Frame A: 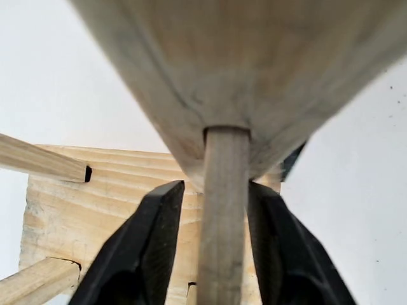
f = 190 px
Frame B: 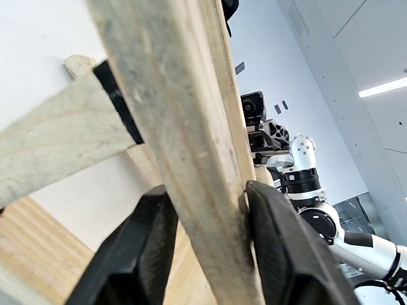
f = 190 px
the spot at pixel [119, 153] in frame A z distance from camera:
17.9 centimeters.
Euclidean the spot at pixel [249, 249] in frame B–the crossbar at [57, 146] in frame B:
8.3 centimeters.
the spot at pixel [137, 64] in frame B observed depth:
5.3 centimeters.
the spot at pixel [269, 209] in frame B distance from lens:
6.5 centimeters.
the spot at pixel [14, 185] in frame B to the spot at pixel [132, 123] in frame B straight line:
6.0 centimeters.
